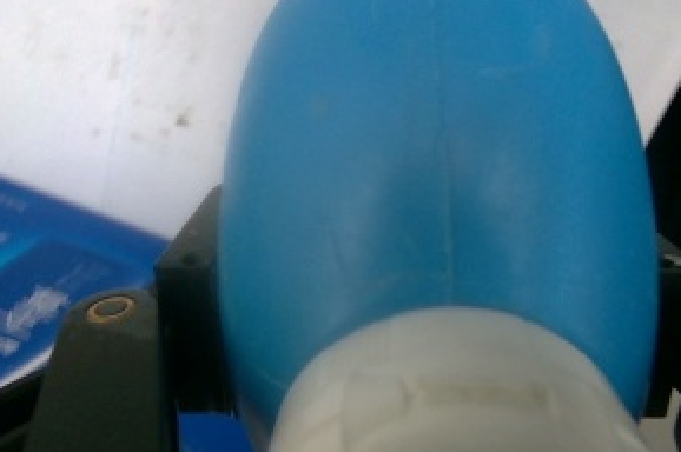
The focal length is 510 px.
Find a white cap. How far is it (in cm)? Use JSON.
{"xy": [451, 391], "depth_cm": 5.1}
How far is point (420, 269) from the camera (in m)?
0.065
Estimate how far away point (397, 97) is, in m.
0.069
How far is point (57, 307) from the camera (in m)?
0.245
